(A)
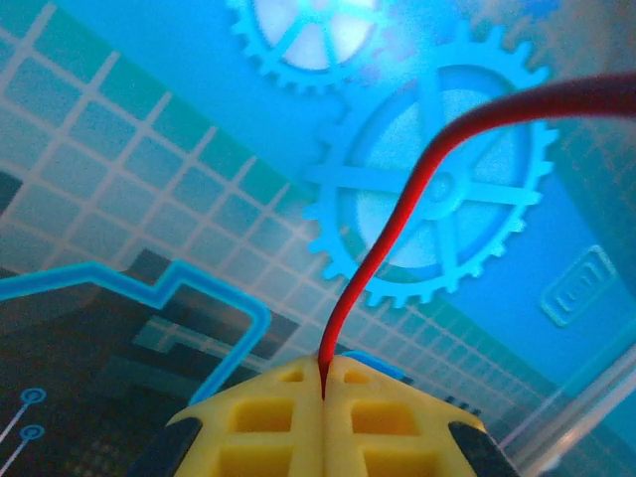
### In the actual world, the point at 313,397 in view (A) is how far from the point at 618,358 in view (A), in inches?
33 inches

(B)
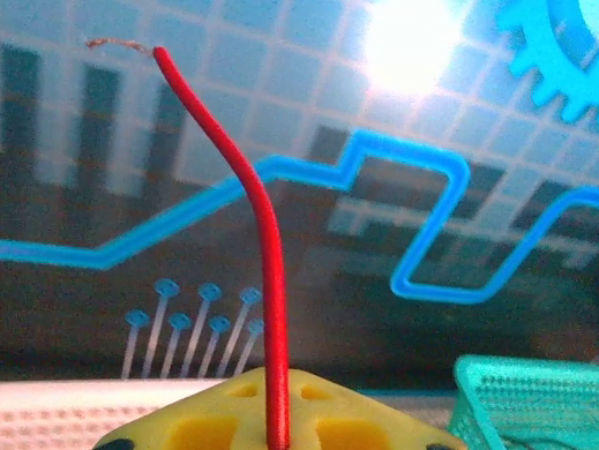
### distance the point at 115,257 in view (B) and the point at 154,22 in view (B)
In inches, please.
7 inches

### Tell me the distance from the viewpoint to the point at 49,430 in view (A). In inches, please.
14 inches

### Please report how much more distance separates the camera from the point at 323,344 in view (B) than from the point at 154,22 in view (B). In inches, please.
9 inches

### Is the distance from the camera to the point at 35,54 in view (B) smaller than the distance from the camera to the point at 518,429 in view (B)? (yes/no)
yes

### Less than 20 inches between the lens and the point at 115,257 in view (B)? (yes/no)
yes

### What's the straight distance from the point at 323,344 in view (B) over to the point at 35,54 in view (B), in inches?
14 inches

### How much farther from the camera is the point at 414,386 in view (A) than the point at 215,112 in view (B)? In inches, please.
9 inches

